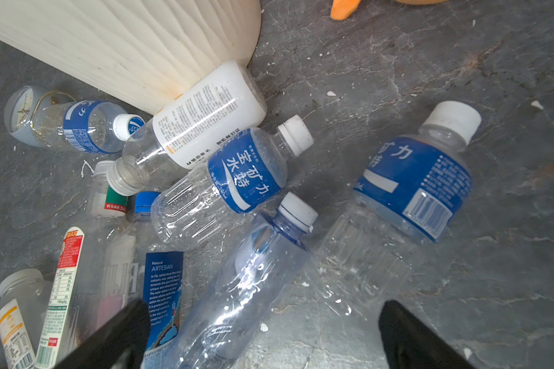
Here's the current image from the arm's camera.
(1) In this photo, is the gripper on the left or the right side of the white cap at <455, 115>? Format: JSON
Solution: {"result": "left"}
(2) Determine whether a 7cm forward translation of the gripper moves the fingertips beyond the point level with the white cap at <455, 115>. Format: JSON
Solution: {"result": false}
